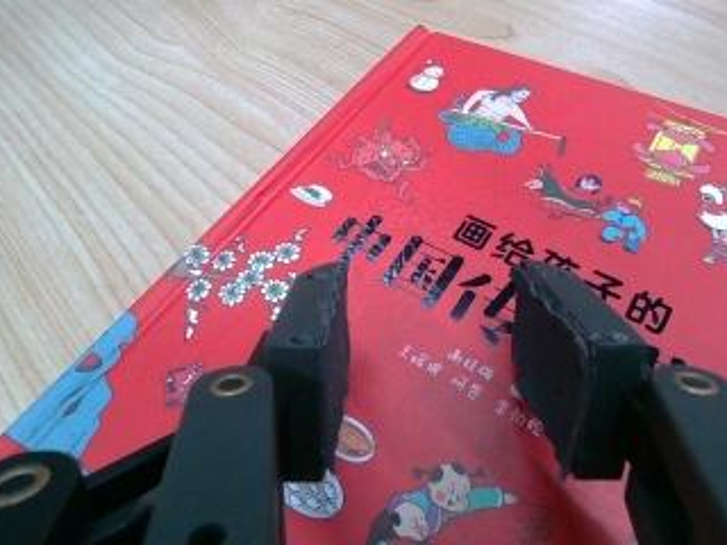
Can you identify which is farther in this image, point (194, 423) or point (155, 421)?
point (155, 421)

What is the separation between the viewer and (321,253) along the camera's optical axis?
0.431ft

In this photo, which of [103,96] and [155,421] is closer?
[155,421]

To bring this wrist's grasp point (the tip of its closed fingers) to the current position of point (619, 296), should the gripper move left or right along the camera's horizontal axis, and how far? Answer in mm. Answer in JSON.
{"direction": "right", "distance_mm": 44}

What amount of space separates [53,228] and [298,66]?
0.344 ft

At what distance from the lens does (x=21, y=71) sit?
221 millimetres

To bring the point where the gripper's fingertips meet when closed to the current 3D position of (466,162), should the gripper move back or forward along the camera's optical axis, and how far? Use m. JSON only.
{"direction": "forward", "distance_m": 0.030}

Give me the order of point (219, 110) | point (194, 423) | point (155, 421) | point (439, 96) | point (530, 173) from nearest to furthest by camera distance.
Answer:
1. point (194, 423)
2. point (155, 421)
3. point (530, 173)
4. point (439, 96)
5. point (219, 110)

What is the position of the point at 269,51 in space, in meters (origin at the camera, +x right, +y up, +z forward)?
(-0.038, 0.091, 0.204)

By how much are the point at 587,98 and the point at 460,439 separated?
0.368 ft

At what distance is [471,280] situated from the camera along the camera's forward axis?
0.120 m

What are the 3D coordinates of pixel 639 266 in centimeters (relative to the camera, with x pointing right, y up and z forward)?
(6.7, 0.1, 11.6)

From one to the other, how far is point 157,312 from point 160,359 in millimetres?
14

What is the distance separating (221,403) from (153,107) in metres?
0.165

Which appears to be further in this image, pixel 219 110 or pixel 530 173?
pixel 219 110

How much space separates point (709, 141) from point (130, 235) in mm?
175

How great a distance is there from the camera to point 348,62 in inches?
7.58

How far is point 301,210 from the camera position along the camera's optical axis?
0.141m

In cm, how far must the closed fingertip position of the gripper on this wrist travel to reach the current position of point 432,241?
2.2

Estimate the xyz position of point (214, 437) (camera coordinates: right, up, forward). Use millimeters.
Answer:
(-17, -19, 58)

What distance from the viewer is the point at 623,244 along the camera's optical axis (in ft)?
0.392

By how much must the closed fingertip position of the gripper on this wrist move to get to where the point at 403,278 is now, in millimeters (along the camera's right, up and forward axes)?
(-5, 5, 12)

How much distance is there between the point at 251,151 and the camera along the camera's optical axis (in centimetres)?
17.3

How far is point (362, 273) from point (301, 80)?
101mm

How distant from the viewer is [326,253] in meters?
0.131

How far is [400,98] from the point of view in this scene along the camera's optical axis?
0.160 m

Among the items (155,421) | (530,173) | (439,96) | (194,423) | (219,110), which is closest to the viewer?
(194,423)
